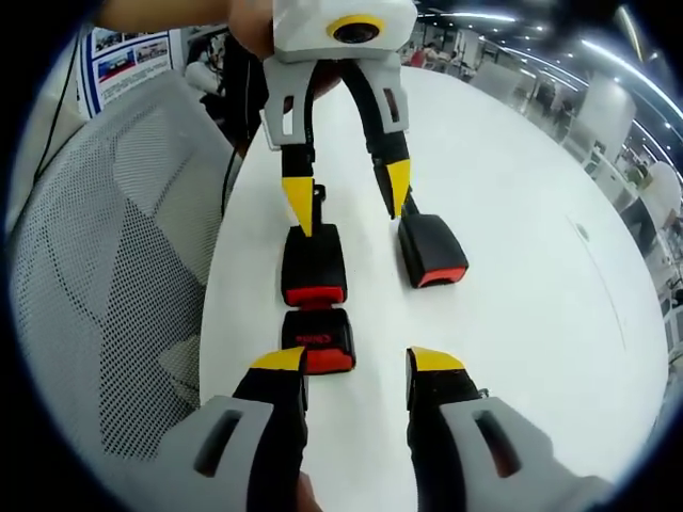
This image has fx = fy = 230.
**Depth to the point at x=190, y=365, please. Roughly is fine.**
0.15 meters

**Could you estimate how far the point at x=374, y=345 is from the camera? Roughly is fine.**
0.17 meters

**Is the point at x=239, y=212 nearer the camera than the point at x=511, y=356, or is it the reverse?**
the point at x=511, y=356

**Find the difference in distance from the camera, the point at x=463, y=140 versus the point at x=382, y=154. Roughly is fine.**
0.23 meters

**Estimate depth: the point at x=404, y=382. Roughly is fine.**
0.15 meters

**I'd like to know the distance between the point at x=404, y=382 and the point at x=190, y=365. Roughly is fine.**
0.18 meters

